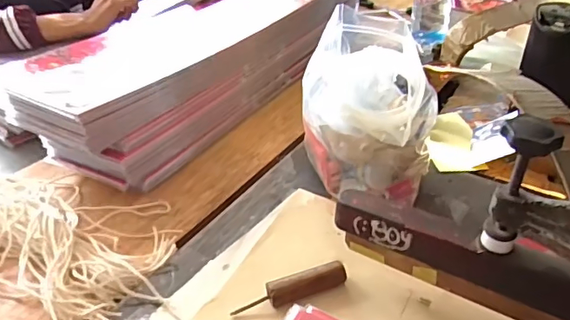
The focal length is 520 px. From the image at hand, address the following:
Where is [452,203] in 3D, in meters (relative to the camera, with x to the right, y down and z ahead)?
(0.176, 0.046, 0.526)

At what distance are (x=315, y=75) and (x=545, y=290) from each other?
27.7cm

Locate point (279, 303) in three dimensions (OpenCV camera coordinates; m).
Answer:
(-0.003, 0.114, 0.414)

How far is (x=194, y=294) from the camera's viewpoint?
0.436 metres

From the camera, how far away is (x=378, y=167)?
47.6cm

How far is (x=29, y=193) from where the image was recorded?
1.756ft

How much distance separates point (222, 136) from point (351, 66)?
20.8 centimetres

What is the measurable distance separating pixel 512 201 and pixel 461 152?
28.7 centimetres

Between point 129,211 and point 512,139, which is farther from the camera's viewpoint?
point 129,211

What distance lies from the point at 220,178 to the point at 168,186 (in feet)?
0.180

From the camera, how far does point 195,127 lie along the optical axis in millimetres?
606

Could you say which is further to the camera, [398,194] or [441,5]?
[441,5]

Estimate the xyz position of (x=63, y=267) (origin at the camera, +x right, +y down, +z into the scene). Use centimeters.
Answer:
(-18.0, 8.8, 44.7)

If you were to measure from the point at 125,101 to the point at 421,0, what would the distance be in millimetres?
548

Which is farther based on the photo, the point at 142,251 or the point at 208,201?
the point at 208,201

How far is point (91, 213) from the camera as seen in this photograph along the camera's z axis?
0.514 metres

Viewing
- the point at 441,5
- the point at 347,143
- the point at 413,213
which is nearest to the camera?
the point at 413,213

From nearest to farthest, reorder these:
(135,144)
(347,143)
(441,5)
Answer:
1. (347,143)
2. (135,144)
3. (441,5)

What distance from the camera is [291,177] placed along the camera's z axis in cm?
56.8

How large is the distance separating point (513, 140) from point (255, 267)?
25.4 cm

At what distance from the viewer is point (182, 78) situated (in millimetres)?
581

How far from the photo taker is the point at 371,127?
458 mm

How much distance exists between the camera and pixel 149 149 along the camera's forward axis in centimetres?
54.5
